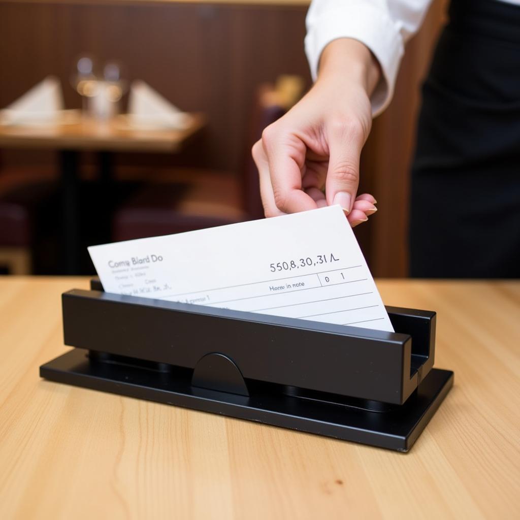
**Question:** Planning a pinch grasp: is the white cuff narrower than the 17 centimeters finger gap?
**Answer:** yes

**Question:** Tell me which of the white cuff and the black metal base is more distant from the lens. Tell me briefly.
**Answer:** The white cuff lies farther out.

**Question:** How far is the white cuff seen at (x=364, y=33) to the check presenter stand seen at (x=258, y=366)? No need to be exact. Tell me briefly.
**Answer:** I'd say 32 centimeters.

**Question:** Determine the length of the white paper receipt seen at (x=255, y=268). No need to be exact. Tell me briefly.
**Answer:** It comes to about 19 centimeters.

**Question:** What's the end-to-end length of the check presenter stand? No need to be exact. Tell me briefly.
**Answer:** Somewhere around 26 centimeters.

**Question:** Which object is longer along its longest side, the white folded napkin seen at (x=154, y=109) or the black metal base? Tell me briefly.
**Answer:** The black metal base is physically larger.

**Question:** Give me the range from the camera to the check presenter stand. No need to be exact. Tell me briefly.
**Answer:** 70 centimeters.

